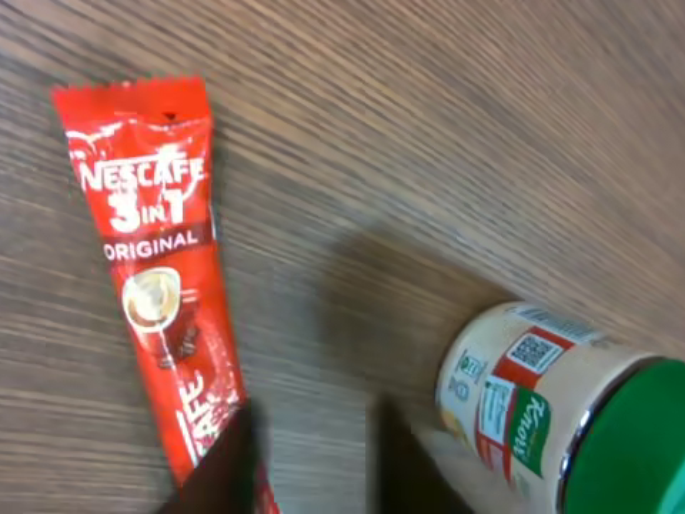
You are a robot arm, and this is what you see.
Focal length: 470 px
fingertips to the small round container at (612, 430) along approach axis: 2.4 cm
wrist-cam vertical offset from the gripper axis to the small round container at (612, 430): Down: 2.8 cm
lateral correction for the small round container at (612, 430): Right: 8.3 cm
